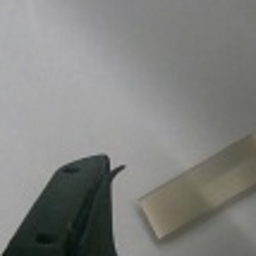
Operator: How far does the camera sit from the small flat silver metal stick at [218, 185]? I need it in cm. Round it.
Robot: approx. 13 cm
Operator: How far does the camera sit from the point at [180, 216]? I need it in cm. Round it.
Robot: approx. 13 cm
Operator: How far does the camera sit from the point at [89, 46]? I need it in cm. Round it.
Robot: approx. 16 cm
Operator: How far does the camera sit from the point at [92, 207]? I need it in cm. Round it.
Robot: approx. 9 cm
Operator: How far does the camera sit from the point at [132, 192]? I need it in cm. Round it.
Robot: approx. 14 cm
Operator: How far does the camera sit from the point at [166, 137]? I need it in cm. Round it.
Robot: approx. 14 cm
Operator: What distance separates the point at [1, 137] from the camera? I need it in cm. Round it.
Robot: approx. 15 cm
